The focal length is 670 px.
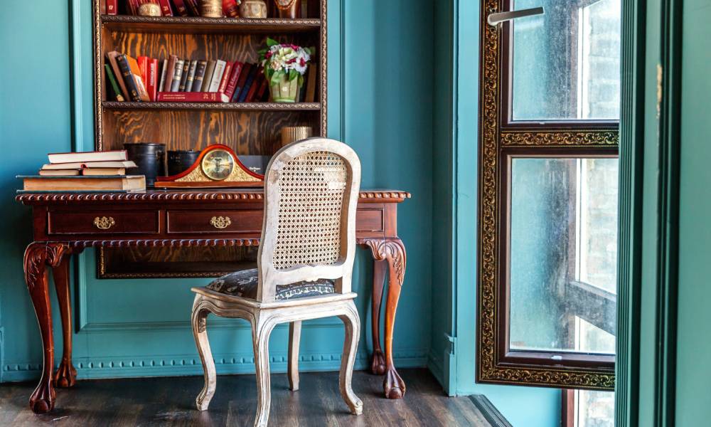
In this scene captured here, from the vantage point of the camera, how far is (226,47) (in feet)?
10.3

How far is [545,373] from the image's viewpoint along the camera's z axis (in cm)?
259

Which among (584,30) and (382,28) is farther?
(382,28)

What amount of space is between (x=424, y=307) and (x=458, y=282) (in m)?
0.49

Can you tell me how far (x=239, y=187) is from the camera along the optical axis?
9.41 feet

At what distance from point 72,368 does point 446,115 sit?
1959 millimetres

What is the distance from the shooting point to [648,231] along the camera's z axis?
1.13 meters

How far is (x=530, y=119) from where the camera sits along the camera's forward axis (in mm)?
2566

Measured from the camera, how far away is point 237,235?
2598mm

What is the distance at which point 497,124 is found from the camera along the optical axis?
8.56 feet

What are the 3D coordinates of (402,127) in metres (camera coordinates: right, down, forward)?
(0.22, -0.41, 3.13)

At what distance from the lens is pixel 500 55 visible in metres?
2.60

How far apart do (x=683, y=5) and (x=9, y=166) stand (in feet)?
9.11

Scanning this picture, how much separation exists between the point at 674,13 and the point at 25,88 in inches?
107

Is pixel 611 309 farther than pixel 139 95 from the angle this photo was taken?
No

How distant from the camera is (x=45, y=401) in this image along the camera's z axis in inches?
101

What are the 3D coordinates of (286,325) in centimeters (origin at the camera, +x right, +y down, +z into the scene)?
(-32, 52, 310)

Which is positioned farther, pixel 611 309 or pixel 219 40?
pixel 219 40

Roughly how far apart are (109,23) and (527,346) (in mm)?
2267

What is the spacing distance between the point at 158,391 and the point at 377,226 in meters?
1.15

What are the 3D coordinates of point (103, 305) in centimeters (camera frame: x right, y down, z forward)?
(-114, 42, 302)
